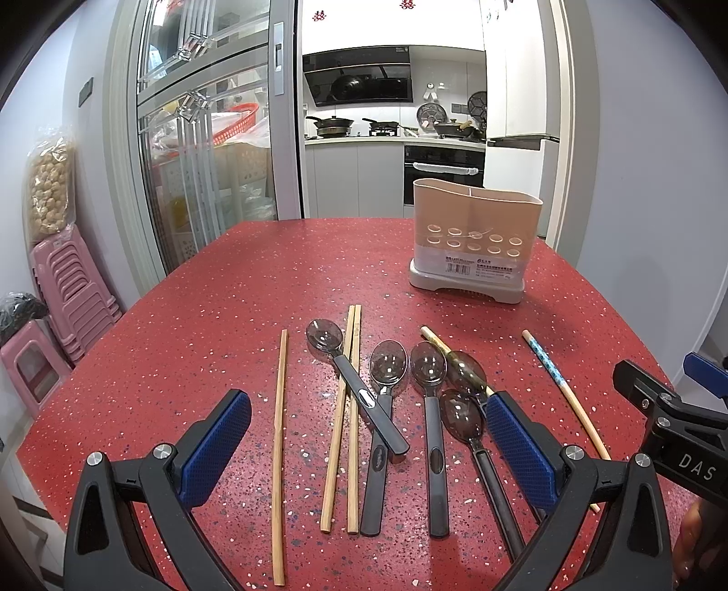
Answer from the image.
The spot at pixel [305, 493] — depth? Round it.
Around 15 cm.
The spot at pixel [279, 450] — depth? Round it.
Around 17 cm.
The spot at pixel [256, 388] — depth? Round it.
Around 23 cm.
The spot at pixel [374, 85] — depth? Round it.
Around 181 cm.
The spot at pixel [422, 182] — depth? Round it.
Around 33 cm.
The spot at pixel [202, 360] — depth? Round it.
Around 26 cm.
